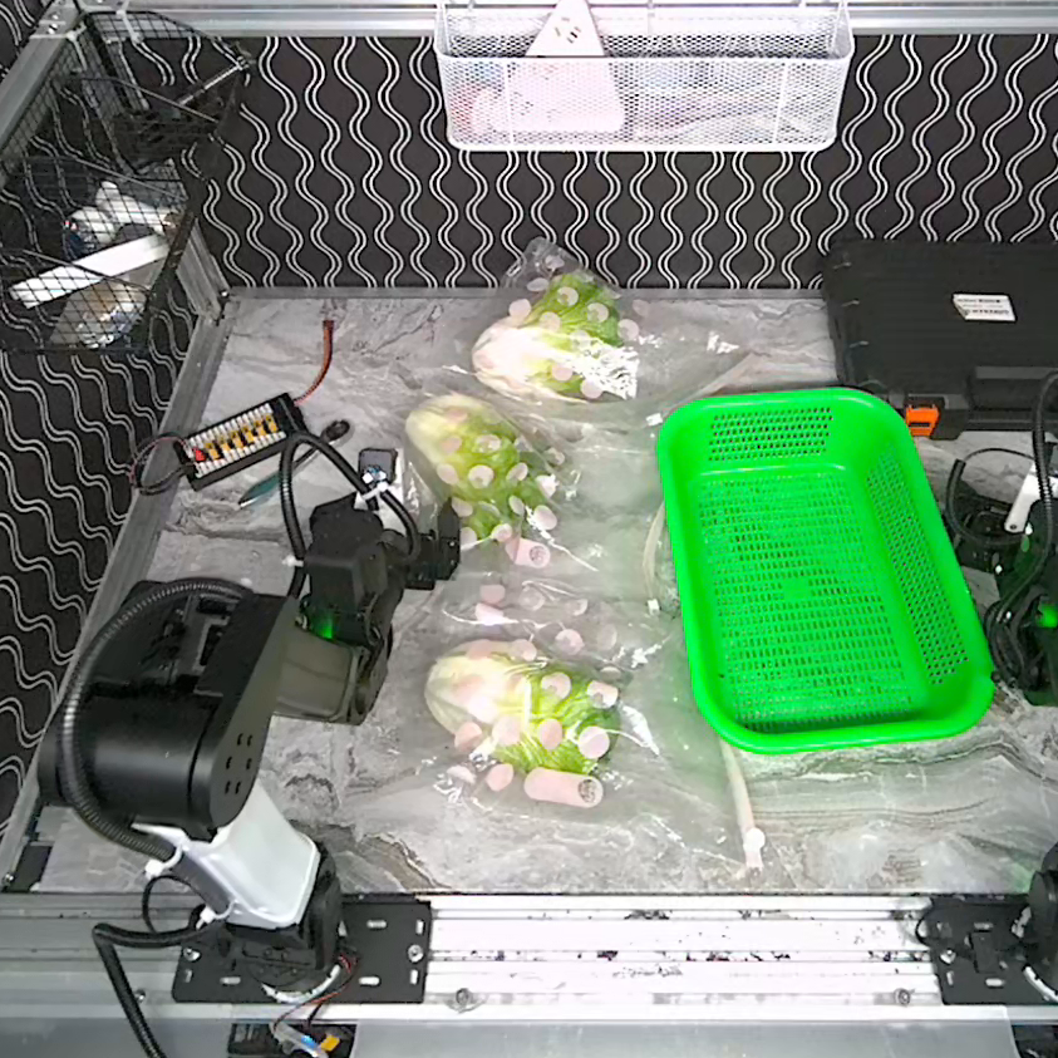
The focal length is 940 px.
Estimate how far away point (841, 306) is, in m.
1.14
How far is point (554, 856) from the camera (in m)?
0.81
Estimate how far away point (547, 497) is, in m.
0.94
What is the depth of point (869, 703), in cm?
88.5
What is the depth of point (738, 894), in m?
0.79
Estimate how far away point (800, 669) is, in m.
0.91
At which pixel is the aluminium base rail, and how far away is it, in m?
(852, 946), 0.768 m
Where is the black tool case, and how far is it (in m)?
(970, 338), 1.101 m
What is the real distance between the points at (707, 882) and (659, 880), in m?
0.04
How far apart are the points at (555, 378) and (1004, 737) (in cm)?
58.8
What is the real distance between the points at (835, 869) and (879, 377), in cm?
50.1
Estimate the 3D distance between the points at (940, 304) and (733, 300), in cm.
26.4
